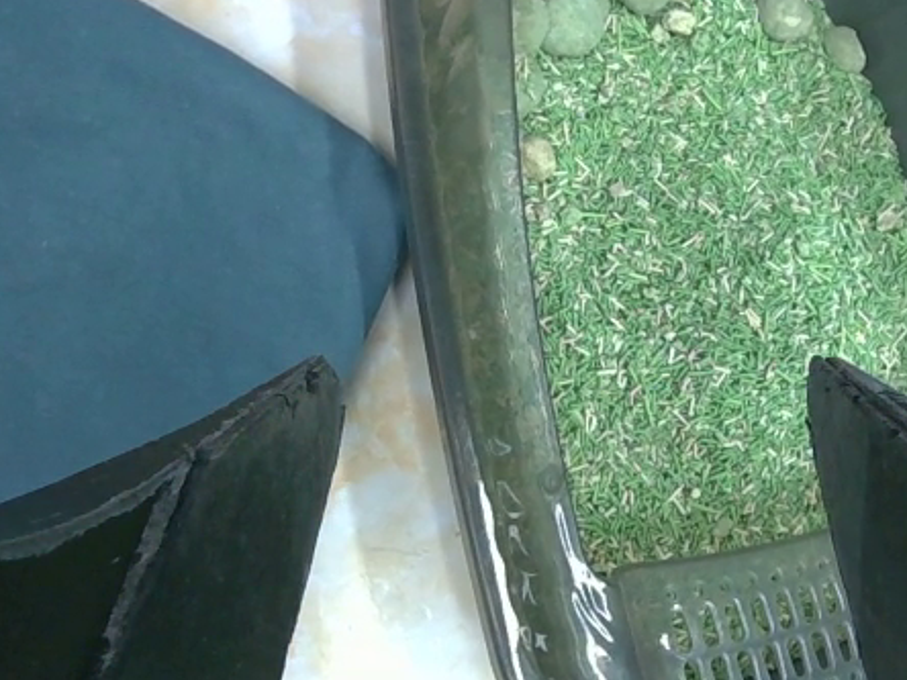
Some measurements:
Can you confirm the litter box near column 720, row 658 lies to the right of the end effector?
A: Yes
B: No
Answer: A
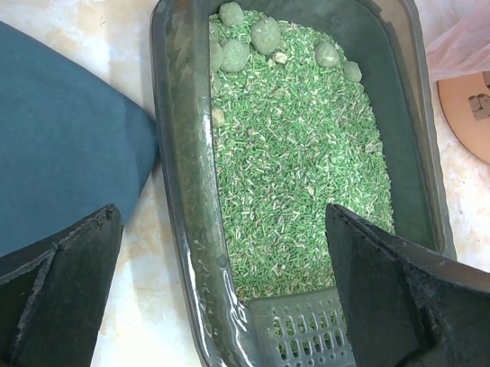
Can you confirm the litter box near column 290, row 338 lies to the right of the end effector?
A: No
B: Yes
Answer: B
